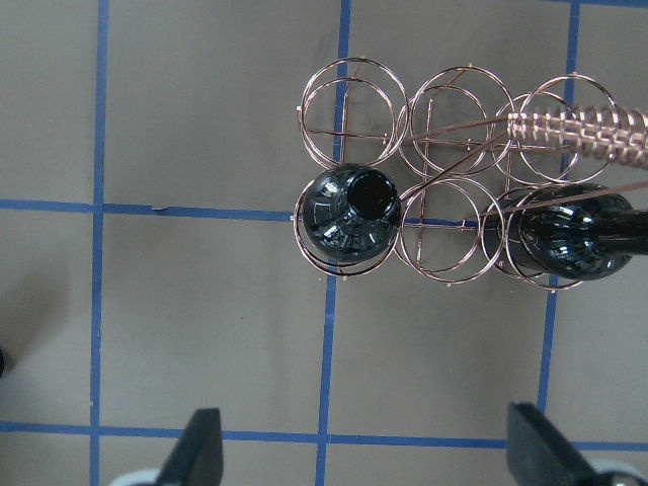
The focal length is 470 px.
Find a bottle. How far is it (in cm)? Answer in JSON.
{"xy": [351, 203], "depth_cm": 23.5}
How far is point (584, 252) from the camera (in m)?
0.321
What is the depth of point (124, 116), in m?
0.474
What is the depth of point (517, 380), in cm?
51.0
